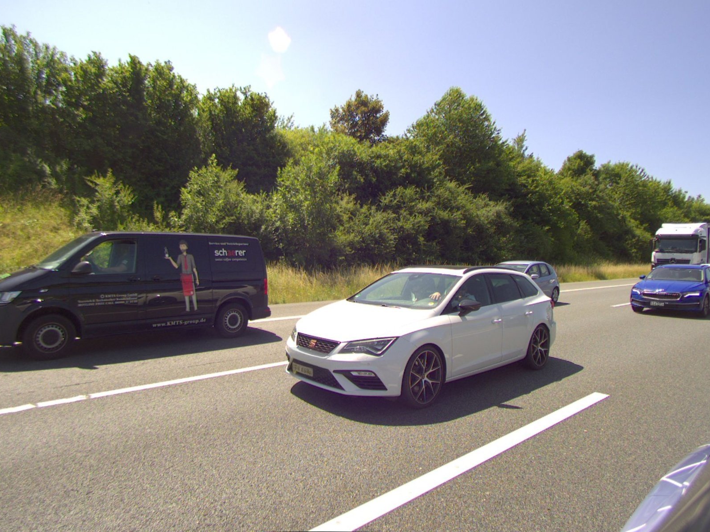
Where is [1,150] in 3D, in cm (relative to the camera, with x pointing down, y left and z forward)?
(-474, 1512, 1775)

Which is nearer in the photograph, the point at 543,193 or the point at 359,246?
the point at 359,246

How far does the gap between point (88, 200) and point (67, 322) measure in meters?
13.3

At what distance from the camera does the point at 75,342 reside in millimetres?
6357

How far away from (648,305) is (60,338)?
1503 cm

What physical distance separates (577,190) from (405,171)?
3055 cm

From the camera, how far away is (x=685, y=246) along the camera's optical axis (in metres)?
29.8

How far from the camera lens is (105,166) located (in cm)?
2037

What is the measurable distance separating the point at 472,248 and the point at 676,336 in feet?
69.6

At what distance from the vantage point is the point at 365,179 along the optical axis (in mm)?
27820

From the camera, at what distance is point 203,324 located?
788 cm

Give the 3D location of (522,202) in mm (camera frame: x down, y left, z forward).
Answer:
(-5102, -13945, 37969)

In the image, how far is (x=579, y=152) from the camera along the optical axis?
59465 mm

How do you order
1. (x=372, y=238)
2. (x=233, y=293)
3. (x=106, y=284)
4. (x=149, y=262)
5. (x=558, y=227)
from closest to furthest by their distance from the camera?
(x=106, y=284) < (x=149, y=262) < (x=233, y=293) < (x=372, y=238) < (x=558, y=227)

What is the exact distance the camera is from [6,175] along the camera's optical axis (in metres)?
17.3

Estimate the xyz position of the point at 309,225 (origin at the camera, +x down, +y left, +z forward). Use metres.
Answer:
(-1.86, 2.18, 21.04)

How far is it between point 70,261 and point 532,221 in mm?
35174

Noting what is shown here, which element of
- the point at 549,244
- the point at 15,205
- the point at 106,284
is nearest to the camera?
the point at 106,284

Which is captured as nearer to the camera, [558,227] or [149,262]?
[149,262]

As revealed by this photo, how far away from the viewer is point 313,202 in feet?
67.9

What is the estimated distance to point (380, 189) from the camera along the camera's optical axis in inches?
1141

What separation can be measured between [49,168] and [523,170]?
117 feet
